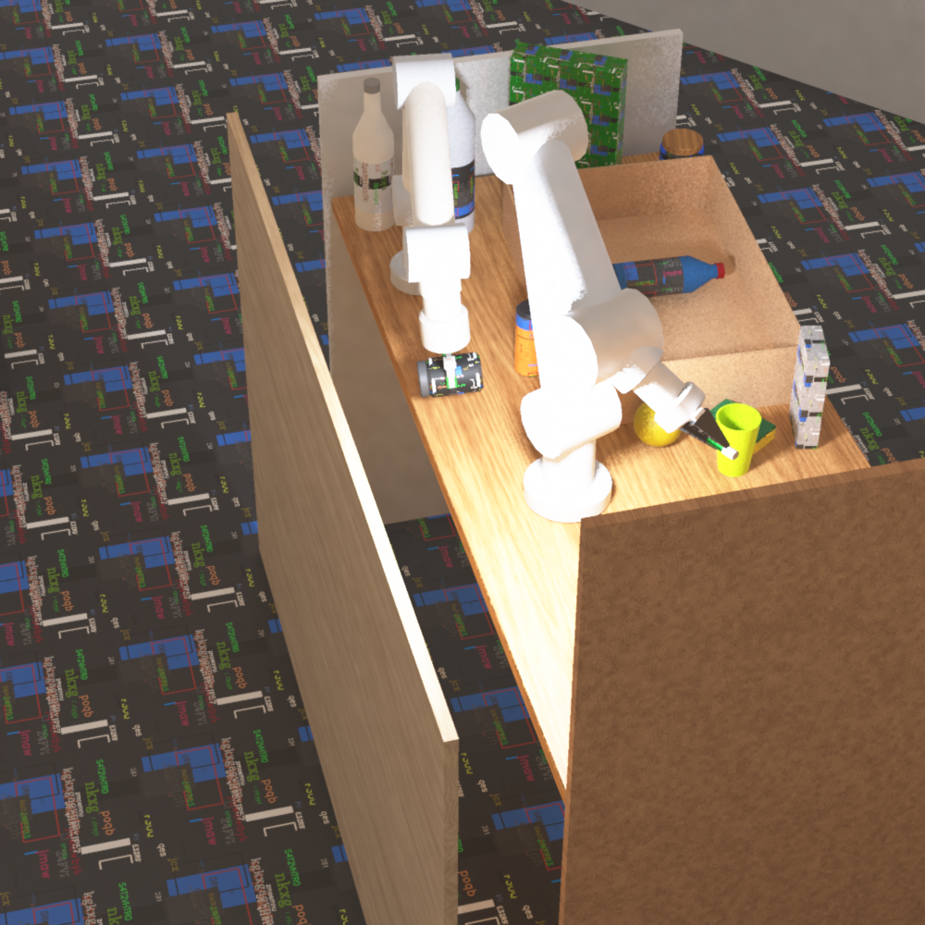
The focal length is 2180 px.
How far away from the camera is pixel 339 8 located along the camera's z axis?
6563 mm

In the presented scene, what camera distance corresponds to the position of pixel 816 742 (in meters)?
3.052

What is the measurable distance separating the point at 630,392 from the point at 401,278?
1.767 feet

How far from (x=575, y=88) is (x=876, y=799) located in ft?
4.903

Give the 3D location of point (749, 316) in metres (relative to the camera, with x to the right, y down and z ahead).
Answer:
(0.515, -0.261, 3.905)

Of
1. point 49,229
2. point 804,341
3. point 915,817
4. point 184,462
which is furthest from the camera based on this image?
point 49,229

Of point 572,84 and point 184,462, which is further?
point 184,462

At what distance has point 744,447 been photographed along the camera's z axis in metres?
3.526

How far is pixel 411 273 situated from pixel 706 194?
898 millimetres

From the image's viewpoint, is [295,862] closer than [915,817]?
No

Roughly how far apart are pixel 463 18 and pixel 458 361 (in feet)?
10.276

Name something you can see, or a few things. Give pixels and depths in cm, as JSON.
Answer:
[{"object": "bottle", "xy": [667, 275], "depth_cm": 390.5}]

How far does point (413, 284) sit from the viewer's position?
12.904 feet

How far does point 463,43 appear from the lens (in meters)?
6.411

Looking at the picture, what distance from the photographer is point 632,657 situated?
9.310 ft

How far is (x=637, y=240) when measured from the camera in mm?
4084

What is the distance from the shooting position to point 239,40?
6417mm

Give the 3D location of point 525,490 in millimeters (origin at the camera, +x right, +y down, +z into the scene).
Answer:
(102, 45, 3507)
